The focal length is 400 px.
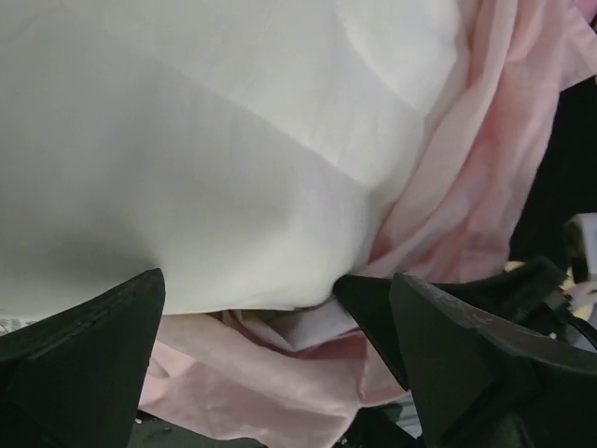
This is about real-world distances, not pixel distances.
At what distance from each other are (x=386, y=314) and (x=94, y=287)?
0.529ft

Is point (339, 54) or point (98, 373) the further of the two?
point (339, 54)

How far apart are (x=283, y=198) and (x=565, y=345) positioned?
13.1 cm

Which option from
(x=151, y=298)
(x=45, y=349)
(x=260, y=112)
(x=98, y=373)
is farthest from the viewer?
(x=260, y=112)

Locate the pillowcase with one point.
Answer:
[464,186]

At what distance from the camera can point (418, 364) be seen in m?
0.119

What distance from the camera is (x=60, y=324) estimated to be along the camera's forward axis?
0.289 feet

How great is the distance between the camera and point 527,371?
0.219ft

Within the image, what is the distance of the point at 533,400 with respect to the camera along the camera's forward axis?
0.065 meters

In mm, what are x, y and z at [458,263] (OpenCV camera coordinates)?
(114, 29, 291)

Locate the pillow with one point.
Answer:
[165, 150]

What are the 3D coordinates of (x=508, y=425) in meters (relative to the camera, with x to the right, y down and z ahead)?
(0.038, 0.036, 0.072)

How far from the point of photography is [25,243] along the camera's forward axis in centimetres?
13.7

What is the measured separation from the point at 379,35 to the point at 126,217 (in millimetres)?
151

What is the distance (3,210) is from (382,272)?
0.211 metres

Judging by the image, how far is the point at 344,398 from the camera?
0.250 metres

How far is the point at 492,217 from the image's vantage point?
0.291 meters

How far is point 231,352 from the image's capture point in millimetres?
220

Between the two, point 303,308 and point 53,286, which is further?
point 303,308
